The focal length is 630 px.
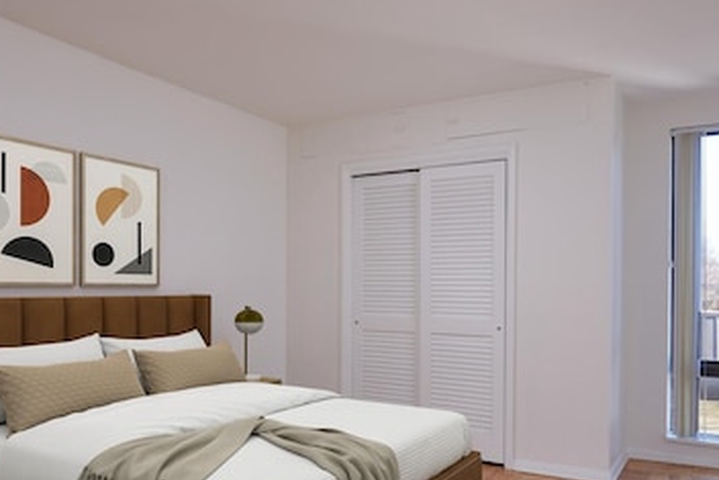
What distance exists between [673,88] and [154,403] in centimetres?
399

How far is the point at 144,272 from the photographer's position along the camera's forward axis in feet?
13.3

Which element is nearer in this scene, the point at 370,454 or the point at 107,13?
the point at 370,454

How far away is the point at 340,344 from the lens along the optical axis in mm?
5147

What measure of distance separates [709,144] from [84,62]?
4.33 m

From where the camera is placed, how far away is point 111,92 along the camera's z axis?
393cm

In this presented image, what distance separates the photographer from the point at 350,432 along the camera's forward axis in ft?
8.97

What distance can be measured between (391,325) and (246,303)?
1.17 metres

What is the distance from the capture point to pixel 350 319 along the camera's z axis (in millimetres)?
5130

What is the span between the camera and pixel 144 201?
4.07 meters

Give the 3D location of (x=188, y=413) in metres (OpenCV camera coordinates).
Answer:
(-0.77, 0.78, 2.73)

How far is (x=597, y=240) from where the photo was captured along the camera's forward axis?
419cm

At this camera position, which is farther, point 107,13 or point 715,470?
point 715,470

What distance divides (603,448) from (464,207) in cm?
189

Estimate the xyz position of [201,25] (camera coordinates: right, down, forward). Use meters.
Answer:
(-0.84, -1.12, 3.41)

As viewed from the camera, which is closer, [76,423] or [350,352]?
[76,423]

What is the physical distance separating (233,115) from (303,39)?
151cm

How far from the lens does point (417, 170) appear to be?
492cm

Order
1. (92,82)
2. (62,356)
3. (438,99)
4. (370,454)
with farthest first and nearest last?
(438,99) → (92,82) → (62,356) → (370,454)

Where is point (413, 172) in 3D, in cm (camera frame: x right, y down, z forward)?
(41, -50, 496)

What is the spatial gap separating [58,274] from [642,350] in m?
4.07

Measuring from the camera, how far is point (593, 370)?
13.6ft

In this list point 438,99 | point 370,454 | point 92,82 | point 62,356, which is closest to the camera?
point 370,454
